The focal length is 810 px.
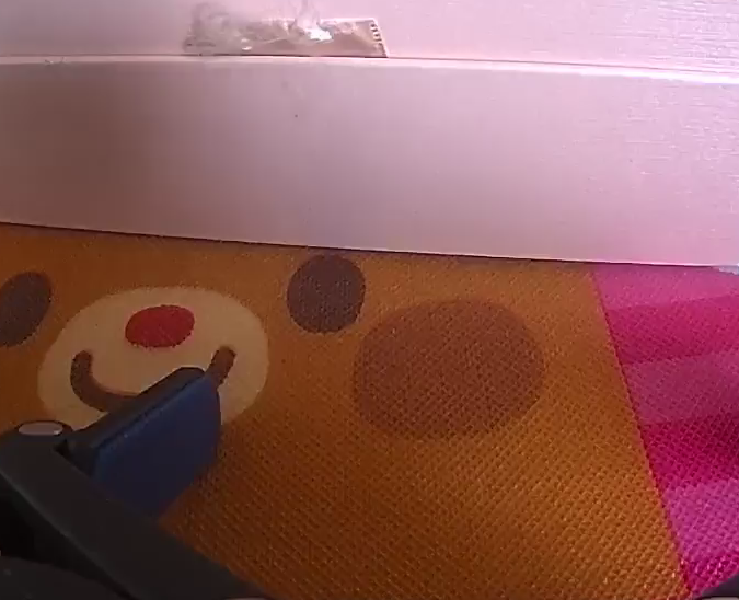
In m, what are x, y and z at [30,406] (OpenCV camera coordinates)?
(-0.074, 0.025, 0.165)

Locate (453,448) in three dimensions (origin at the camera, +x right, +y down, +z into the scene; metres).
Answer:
(0.015, 0.028, 0.151)

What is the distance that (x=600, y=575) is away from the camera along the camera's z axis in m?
0.129

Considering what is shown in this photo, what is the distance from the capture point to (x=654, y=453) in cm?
14.4

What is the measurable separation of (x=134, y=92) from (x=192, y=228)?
38mm

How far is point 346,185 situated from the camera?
17.6 centimetres

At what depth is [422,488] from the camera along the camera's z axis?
0.146 metres

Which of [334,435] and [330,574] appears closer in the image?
[330,574]

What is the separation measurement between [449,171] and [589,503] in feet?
0.242

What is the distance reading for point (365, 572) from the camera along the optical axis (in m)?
0.135

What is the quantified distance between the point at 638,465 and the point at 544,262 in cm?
5.7

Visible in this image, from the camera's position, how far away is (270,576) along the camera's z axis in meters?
0.136

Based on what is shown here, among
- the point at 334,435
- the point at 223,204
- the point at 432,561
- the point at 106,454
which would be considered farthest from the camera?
the point at 223,204

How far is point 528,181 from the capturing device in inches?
6.61

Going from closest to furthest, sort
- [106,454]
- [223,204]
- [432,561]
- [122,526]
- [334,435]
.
[122,526], [106,454], [432,561], [334,435], [223,204]

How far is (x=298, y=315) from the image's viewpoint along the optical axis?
17.8 centimetres

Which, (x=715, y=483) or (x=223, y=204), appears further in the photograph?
(x=223, y=204)

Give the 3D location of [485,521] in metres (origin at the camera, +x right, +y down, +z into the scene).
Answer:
(0.019, 0.039, 0.139)

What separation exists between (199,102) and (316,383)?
0.063m

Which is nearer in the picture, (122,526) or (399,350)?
(122,526)

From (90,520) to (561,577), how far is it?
0.084m

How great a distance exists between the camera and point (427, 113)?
0.160m

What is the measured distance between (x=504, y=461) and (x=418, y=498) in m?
0.017
